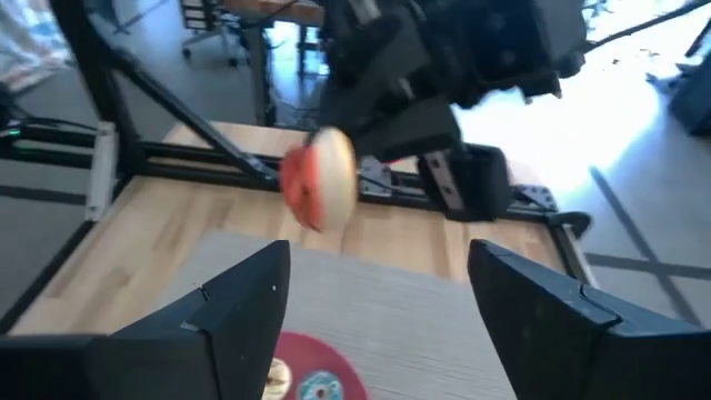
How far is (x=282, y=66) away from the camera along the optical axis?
8.745 ft

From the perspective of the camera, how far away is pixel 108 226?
0.540 m

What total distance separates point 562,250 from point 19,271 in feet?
2.610

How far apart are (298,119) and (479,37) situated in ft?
6.921

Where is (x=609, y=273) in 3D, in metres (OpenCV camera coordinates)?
(1.230, 0.357, 1.736)

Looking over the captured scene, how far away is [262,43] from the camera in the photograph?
157.6 cm

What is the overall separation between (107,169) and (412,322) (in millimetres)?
512

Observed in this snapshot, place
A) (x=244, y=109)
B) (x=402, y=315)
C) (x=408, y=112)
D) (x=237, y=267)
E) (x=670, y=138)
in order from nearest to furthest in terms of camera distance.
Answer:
(x=237, y=267), (x=408, y=112), (x=402, y=315), (x=244, y=109), (x=670, y=138)

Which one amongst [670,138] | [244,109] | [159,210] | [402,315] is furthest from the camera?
[670,138]

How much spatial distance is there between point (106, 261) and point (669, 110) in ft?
13.188

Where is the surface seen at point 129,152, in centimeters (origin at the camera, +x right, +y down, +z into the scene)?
(-37.0, -7.8, 58.7)

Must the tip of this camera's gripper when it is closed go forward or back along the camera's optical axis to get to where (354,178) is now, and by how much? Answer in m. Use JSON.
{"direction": "forward", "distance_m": 0.043}

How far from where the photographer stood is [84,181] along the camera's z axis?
62.8cm

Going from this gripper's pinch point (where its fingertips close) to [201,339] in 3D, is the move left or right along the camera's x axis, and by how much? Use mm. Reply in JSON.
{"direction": "left", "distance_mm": 34}

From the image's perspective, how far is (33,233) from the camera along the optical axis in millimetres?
530

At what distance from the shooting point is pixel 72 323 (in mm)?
430

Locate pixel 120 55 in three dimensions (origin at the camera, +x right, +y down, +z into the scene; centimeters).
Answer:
(-31.1, -19.2, 47.3)

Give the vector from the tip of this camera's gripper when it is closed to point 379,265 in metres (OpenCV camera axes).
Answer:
(0.025, 0.078, 0.431)

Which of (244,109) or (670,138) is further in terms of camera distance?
(670,138)

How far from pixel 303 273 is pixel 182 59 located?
2.900 m

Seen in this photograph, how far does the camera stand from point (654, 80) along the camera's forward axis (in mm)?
3378

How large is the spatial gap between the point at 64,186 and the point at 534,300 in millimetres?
768

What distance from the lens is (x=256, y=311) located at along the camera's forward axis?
75 millimetres

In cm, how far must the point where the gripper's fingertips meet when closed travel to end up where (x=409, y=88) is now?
10.6

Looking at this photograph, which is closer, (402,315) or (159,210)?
(402,315)

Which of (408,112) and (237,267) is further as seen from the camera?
(408,112)

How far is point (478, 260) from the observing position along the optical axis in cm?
10.3
